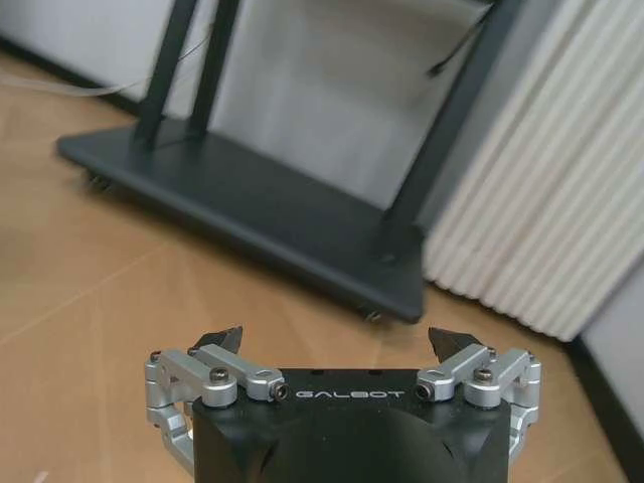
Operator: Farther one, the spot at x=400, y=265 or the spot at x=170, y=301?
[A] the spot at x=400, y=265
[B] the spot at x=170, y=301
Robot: A
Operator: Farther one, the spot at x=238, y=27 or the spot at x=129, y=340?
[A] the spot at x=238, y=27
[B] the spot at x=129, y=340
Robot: A
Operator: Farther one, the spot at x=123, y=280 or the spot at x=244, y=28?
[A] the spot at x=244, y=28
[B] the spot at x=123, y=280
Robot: A
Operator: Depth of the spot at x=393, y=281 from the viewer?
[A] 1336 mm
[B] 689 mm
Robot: B
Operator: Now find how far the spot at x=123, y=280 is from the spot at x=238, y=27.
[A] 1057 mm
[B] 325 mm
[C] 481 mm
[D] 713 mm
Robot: D
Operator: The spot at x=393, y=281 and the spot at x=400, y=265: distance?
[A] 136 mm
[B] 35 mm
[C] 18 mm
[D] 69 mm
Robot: D
